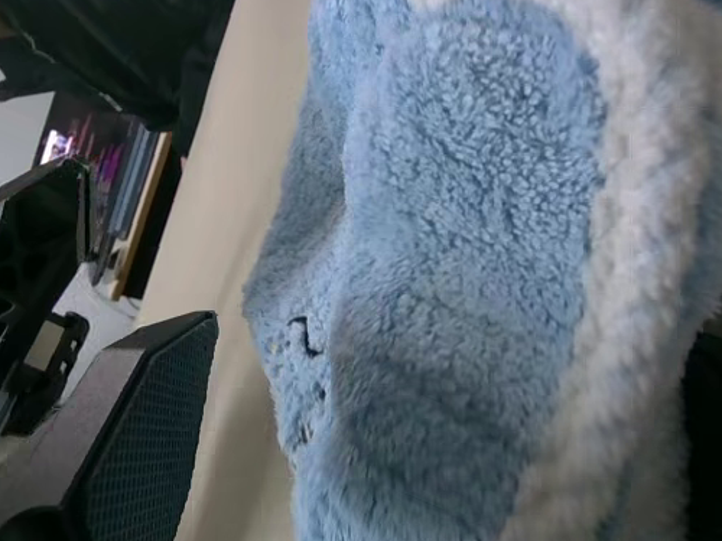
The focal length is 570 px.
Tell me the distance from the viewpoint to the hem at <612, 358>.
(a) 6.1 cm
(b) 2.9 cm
a

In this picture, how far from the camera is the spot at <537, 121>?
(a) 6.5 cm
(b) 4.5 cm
a

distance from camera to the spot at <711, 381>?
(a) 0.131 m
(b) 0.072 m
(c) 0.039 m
b

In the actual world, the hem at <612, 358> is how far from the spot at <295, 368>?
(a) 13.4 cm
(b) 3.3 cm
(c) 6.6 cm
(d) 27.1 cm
c

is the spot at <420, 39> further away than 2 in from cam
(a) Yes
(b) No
a

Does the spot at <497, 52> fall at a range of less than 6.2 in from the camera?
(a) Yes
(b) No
a

